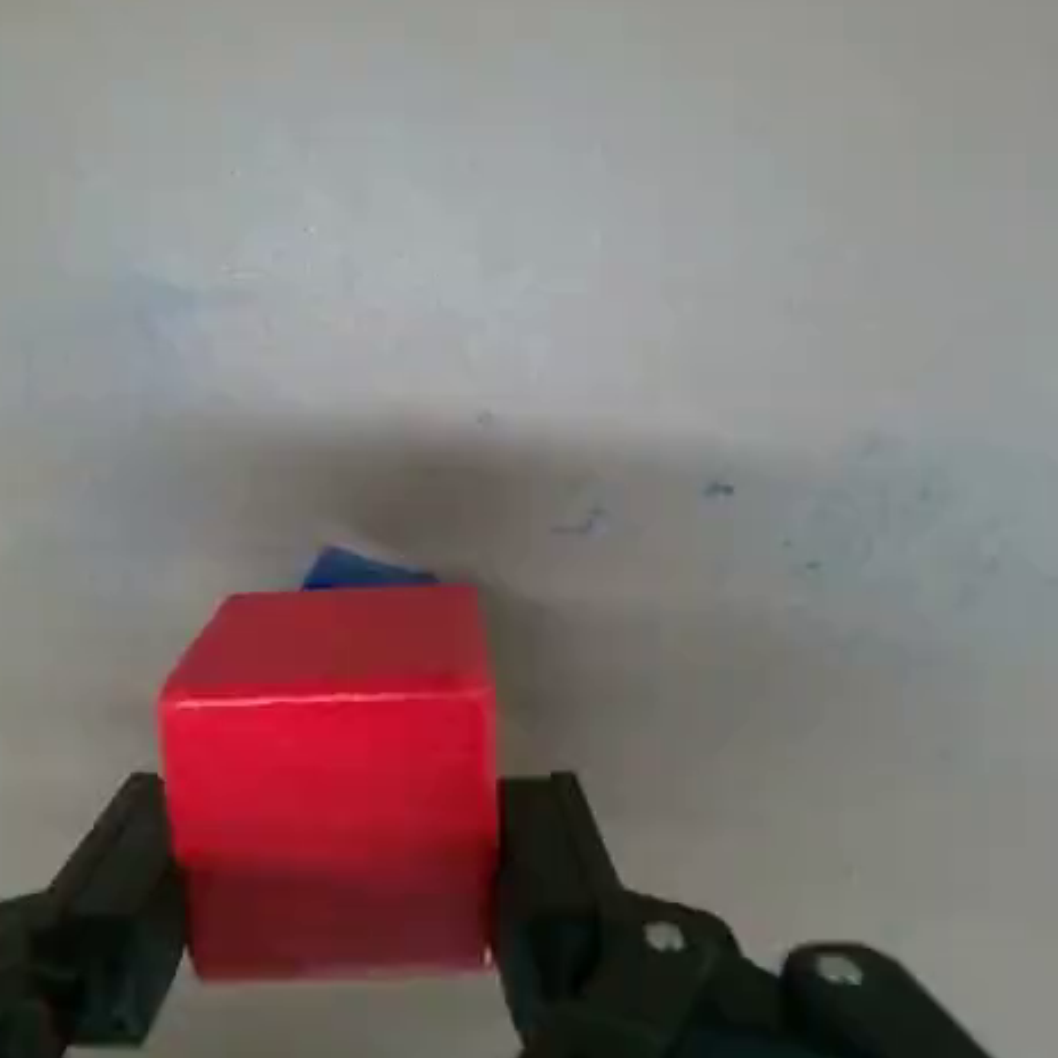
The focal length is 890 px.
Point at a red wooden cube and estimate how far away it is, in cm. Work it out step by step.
Pixel: (332, 773)
Endpoints: (166, 792), (496, 772)
Size in the image = √((496 - 166)² + (792 - 772)²) = 331 px
Physical size ≈ 4.4 cm
Depth = focal length × physical size / size in the image = 890 × 4.4 / 331 = 11.8 cm
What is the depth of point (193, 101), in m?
0.212
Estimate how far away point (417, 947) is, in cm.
12.0
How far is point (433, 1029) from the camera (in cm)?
25.3
